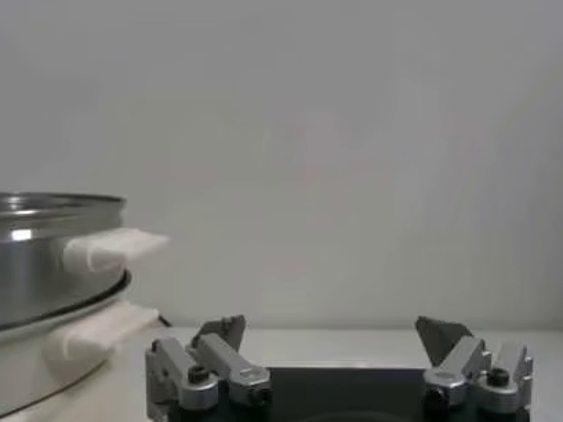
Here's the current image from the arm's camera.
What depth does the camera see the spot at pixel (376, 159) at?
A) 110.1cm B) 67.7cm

B

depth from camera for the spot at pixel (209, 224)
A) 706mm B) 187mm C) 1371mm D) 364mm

A

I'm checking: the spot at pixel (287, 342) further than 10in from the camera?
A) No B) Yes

B

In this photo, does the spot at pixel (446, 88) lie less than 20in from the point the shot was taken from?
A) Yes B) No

B

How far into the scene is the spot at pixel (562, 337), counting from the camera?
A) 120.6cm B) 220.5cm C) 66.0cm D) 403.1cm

C

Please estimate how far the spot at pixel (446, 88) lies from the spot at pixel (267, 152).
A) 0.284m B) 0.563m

A

